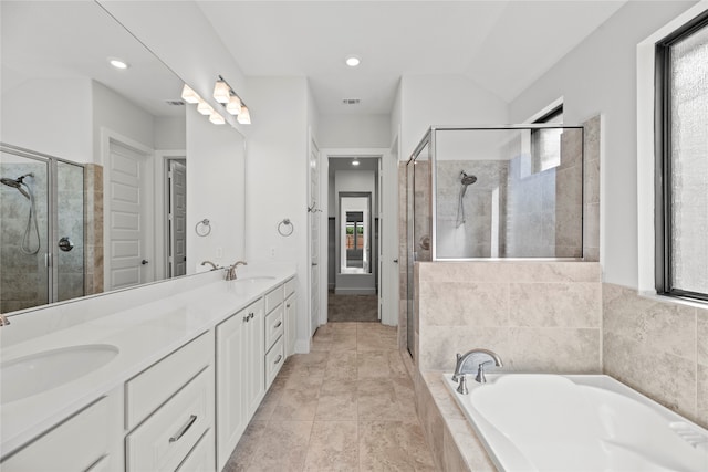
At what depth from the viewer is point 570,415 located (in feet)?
5.35

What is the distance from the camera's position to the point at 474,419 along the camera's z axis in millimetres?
1372

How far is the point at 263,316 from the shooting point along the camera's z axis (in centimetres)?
214

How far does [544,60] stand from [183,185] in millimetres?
2689

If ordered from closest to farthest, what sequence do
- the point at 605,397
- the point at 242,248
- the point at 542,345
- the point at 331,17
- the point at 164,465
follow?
the point at 164,465, the point at 605,397, the point at 542,345, the point at 331,17, the point at 242,248

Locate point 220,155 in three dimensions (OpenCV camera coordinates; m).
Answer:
(-1.06, -0.64, 2.64)

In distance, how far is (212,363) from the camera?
55.7 inches

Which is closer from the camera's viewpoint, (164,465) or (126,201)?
(164,465)

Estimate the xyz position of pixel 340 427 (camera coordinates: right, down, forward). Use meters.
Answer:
(-0.08, 1.17, 2.03)

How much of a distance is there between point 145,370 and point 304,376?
194 cm

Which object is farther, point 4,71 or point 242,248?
point 242,248

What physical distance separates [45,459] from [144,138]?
1472mm

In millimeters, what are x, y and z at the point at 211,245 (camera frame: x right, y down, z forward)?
(-1072, 75, 2500)

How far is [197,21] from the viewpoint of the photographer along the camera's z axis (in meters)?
2.27

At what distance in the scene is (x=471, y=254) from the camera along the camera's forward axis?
221cm

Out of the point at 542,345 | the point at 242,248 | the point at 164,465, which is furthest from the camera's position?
the point at 242,248

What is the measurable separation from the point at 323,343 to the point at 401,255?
1247 mm

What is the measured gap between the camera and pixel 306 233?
10.7ft

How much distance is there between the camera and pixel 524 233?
2277 millimetres

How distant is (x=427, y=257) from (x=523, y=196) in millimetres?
816

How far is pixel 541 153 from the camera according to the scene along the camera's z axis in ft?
7.52

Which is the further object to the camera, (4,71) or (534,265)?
(534,265)

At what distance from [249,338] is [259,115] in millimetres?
2255
